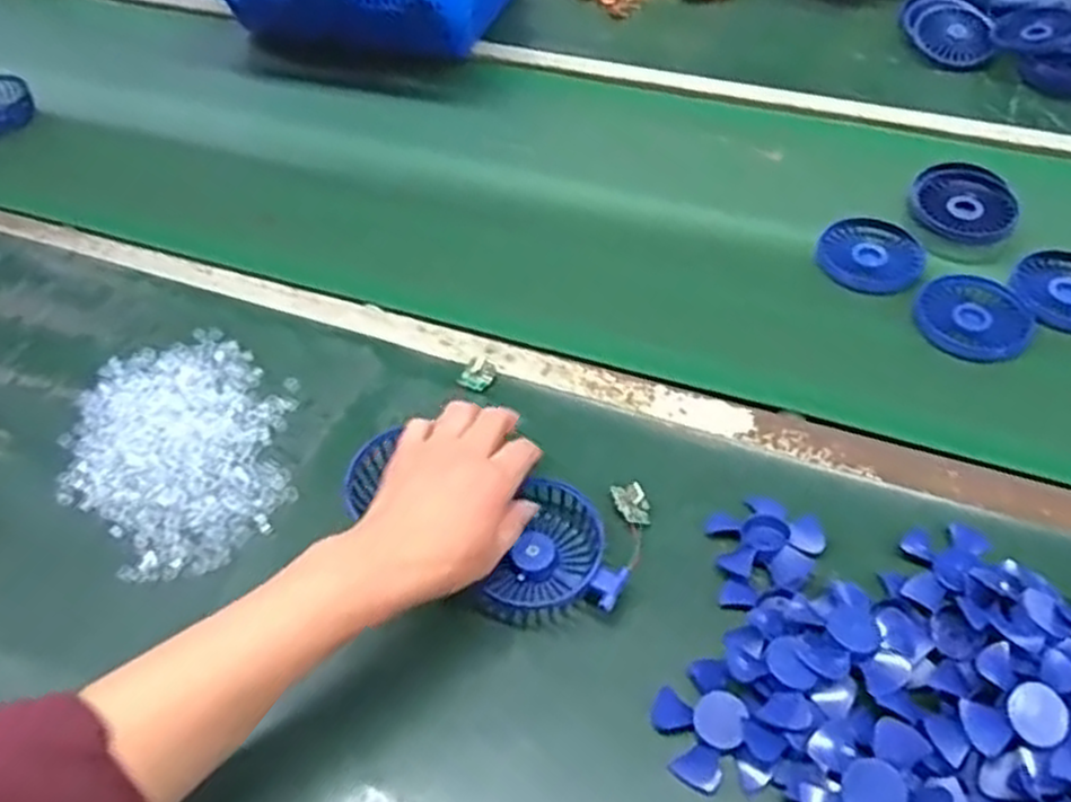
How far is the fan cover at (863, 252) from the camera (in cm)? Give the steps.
Opposite edges: (814, 257), (927, 258)
Physical size ≈ 9.7 cm
Size in pixels = √((927 - 814)² + (258 - 257)²) = 113 px
Focal length ≈ 880 px
Depth = focal length × physical size / size in pixels = 880 × 9.7 / 113 = 75.5 cm
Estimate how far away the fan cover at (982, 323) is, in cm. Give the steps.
Opposite edges: (913, 318), (1034, 318)
Physical size ≈ 9.7 cm
Size in pixels = 1034 - 913 = 121 px
Depth = focal length × physical size / size in pixels = 880 × 9.7 / 121 = 70.5 cm
